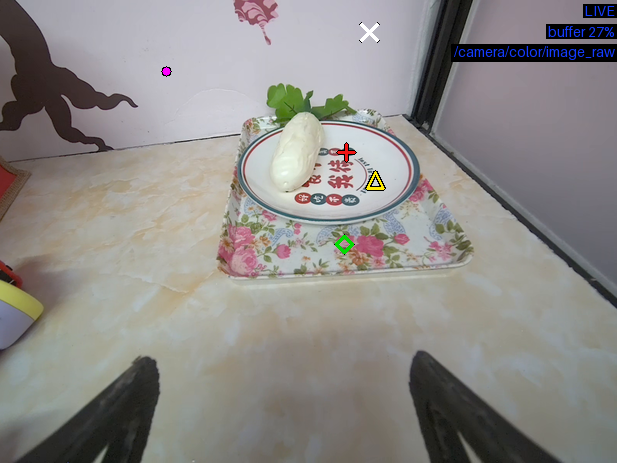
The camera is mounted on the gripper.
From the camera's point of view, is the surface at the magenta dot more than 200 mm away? Yes
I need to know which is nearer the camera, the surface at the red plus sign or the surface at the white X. surface at the red plus sign
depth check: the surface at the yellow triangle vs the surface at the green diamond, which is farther surface at the yellow triangle
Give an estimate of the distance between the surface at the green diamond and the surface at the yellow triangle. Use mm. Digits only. 93
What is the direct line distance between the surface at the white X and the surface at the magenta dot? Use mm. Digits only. 334
